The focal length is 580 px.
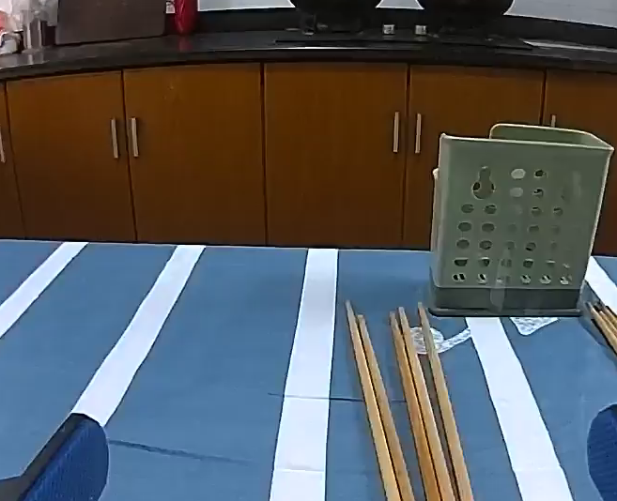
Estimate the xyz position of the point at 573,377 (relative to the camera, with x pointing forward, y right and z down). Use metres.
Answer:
(0.369, 0.184, 0.090)

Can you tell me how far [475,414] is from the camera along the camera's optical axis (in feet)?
1.119

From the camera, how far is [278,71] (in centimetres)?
146.4

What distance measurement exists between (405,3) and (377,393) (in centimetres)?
185.0

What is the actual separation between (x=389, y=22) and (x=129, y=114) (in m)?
0.871

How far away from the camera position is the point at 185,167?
1570 millimetres

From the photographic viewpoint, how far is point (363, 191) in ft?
5.224

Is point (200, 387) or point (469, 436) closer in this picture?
point (469, 436)

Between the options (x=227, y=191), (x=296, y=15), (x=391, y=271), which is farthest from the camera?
(x=296, y=15)

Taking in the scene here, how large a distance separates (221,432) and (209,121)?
50.75 inches

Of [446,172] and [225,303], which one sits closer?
[446,172]

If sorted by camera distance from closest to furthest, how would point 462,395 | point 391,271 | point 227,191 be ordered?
point 462,395 < point 391,271 < point 227,191

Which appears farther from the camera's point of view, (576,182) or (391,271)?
(391,271)

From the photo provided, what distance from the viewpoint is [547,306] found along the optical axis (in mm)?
450

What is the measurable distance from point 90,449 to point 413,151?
1505 millimetres

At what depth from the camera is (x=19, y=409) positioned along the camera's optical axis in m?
0.340

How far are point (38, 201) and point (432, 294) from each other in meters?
1.488

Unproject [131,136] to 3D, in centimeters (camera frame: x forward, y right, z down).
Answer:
(153.6, -49.4, -31.4)

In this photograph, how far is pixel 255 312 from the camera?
1.517 feet

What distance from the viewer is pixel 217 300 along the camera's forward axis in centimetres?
48.1

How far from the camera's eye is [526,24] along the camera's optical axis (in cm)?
191.5

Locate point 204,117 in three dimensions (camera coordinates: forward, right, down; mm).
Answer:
(1514, -282, -355)

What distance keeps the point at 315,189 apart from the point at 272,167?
0.429 ft
